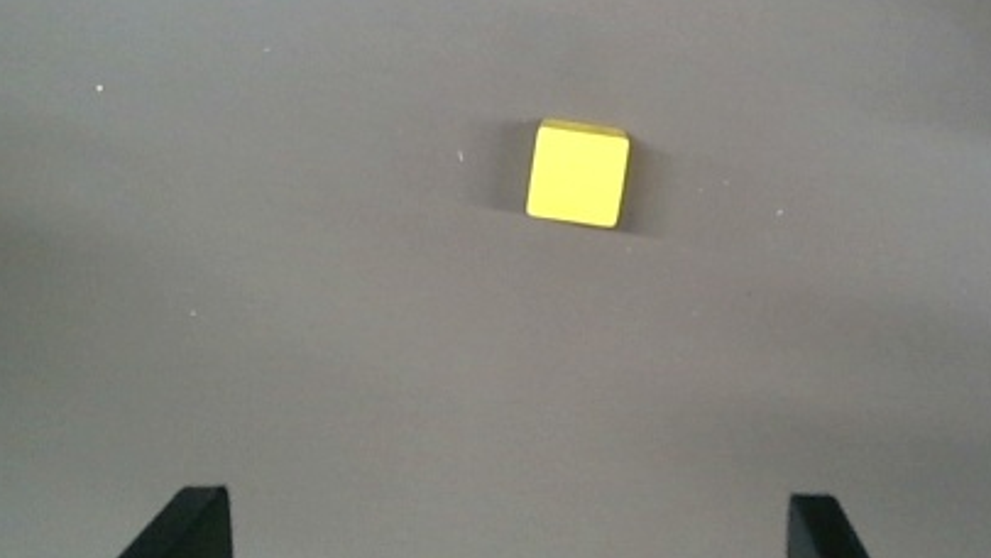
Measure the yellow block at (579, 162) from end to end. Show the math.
Real size: about 5.3 cm
Edge pixels: (571, 220), (585, 125)
Apparent size = sqrt((585 - 571)^2 + (220 - 125)^2) = 96 px
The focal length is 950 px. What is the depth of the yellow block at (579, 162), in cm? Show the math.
Depth = focal length * real size / apparent size = 950 * 5.3 / 96 = 52.4 cm
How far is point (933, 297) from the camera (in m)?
0.568
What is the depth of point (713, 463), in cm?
58.9
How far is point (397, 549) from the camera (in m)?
0.605
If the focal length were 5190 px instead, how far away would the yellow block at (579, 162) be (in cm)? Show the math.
Depth = focal length * real size / apparent size = 5190 * 5.3 / 96 = 286.5 cm
